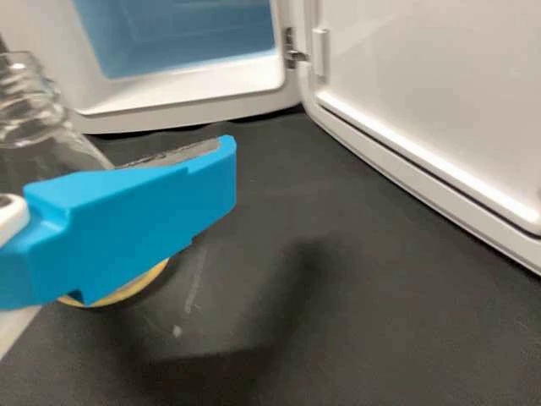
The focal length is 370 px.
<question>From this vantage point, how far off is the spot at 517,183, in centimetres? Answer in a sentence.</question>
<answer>The picture puts the spot at 517,183 at a depth of 18.8 cm.</answer>
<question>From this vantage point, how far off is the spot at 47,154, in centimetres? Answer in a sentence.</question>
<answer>The spot at 47,154 has a depth from the camera of 17.9 cm.</answer>
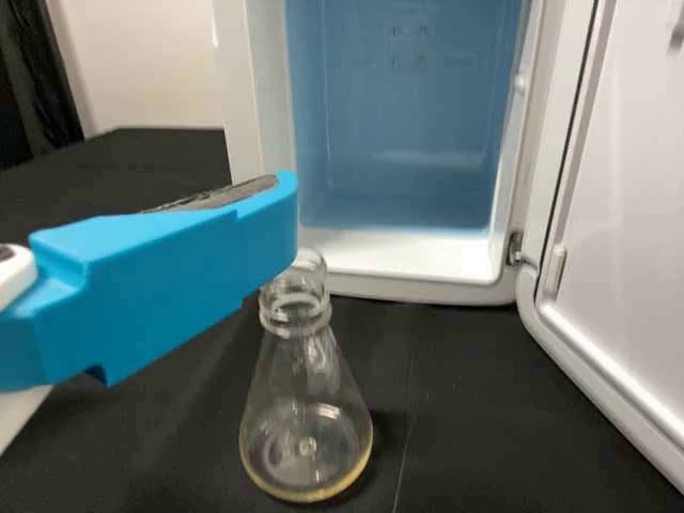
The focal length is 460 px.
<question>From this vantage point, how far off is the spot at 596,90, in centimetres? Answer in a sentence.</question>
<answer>The picture puts the spot at 596,90 at a depth of 30.4 cm.</answer>
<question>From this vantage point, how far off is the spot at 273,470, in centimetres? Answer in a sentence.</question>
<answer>The spot at 273,470 has a depth from the camera of 24.9 cm.</answer>
